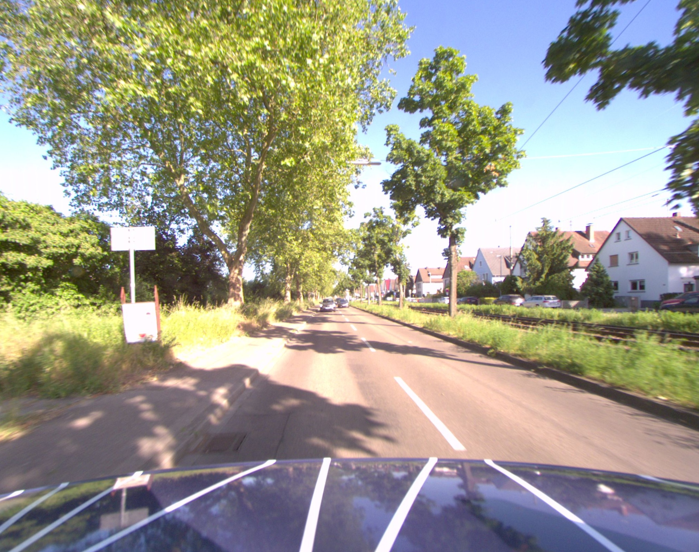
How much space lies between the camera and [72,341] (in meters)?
5.67

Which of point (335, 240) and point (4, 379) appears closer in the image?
point (4, 379)

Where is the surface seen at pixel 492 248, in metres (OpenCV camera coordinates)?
(28.21, -5.16, 65.74)

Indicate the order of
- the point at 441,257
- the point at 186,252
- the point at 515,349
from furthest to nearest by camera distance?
the point at 186,252 > the point at 441,257 > the point at 515,349

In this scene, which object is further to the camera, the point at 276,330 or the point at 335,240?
the point at 335,240

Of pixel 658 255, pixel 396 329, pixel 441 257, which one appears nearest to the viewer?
pixel 441 257

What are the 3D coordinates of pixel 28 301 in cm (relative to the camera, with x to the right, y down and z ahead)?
(-1107, 87, 996)

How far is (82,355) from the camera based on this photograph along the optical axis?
5319mm

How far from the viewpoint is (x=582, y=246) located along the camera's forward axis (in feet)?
156

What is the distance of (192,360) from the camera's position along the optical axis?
7.39 m

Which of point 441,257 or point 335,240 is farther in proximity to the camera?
point 335,240

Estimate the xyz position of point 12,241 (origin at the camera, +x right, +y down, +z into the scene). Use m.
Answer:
(-10.50, -1.08, 9.11)

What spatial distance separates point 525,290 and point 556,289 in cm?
354

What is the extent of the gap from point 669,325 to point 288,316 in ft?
66.7

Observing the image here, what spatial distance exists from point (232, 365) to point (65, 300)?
904cm

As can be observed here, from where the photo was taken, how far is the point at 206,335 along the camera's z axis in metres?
8.48

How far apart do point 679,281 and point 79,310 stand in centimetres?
4552

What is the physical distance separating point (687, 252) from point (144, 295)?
44562 millimetres

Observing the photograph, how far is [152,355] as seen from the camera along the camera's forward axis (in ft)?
20.0

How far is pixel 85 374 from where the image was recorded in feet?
14.0

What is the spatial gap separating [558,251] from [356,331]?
34.6 metres

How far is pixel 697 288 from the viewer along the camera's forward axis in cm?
2743

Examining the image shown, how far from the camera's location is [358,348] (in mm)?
10239
